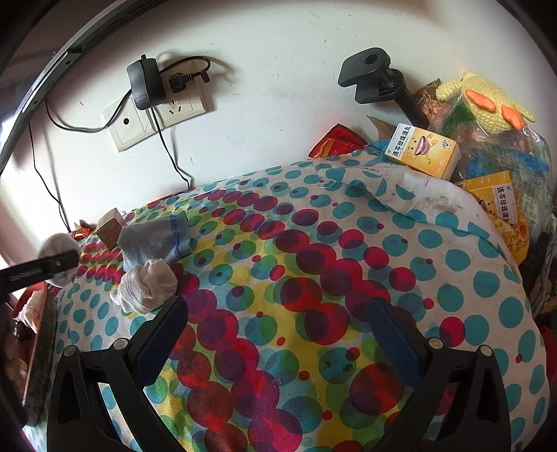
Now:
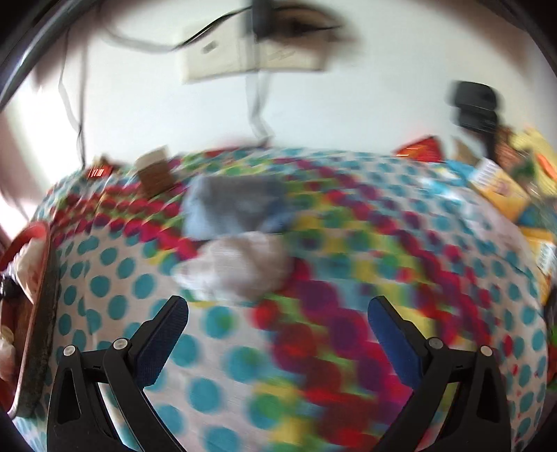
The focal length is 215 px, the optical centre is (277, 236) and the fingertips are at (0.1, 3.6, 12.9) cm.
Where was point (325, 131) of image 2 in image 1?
[234, 160]
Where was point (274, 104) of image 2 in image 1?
[184, 153]
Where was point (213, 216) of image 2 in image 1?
[131, 255]
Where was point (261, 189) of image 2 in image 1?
[167, 226]
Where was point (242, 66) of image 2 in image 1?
[151, 130]
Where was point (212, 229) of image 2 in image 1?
[131, 264]
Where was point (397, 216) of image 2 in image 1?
[289, 218]
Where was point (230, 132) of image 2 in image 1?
[163, 183]
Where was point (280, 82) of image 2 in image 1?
[182, 132]
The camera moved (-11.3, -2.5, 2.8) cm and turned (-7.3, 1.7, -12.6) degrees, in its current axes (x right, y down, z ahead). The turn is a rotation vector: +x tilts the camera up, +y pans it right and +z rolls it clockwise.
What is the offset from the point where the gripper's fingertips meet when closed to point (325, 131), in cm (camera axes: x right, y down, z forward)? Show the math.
In image 1: (234, 160)
Lens distortion: too large to triangulate
Depth by eye: about 27.6 cm
Right of the camera: about 6.8 cm
Down from the camera: about -15.0 cm
Offset = (right, down, depth) - fingertips = (6.8, -15.0, 27.6) - (0.1, 3.6, 12.9) = (6.7, -18.6, 14.7) cm
If I closed now, would that point be between the fingertips? no
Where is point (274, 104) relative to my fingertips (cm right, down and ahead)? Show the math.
In image 1: (184, 153)
Lens distortion: too large to triangulate
Depth by eye: about 24.9 cm
Right of the camera: about -0.4 cm
Down from the camera: about -17.6 cm
Offset = (right, down, depth) - fingertips = (-0.4, -17.6, 24.9) - (0.1, 3.6, 12.9) = (-0.5, -21.2, 12.0) cm
If I closed now, would that point be between the fingertips? no
